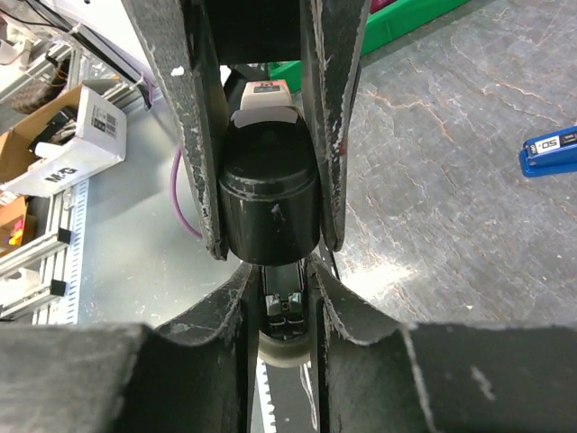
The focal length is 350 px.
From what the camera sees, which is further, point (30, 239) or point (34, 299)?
point (30, 239)

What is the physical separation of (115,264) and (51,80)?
826mm

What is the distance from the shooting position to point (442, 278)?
381 mm

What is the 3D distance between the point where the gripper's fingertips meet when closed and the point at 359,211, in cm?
31.8

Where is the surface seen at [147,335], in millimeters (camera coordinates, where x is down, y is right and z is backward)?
(11, -14, -34)

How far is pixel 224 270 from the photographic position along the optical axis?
0.51 meters

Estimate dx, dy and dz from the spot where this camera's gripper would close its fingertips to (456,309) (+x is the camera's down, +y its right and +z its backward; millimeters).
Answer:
(78, 178, -215)

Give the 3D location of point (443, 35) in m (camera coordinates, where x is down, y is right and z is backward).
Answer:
(-0.255, 0.219, -0.491)

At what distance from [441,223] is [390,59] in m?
0.27

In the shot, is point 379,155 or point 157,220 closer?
point 379,155

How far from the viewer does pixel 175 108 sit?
0.09 m

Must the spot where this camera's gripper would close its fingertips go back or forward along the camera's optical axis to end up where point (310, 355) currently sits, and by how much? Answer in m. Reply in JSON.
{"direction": "back", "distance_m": 0.031}

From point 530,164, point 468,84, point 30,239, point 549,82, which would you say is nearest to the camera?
point 530,164

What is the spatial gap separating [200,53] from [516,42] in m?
0.50

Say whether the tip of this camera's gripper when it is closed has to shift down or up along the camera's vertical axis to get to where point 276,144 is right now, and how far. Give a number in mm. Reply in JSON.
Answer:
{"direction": "up", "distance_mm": 38}

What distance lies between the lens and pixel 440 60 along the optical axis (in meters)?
0.48

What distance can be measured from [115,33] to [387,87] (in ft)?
1.15

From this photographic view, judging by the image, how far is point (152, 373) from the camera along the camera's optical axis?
0.04m

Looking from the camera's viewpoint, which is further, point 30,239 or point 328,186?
point 30,239

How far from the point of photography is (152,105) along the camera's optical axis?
2.439ft

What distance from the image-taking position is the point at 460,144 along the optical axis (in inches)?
16.74

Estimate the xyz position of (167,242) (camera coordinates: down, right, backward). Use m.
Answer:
(0.040, -0.197, -0.579)

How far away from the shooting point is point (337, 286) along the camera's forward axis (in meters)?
0.10

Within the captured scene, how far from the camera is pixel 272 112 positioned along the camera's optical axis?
0.12 m

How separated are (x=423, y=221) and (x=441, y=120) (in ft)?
0.45

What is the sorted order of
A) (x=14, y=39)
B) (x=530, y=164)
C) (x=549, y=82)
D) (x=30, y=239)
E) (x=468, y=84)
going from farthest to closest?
1. (x=14, y=39)
2. (x=30, y=239)
3. (x=468, y=84)
4. (x=549, y=82)
5. (x=530, y=164)

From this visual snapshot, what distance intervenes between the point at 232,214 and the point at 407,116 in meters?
0.44
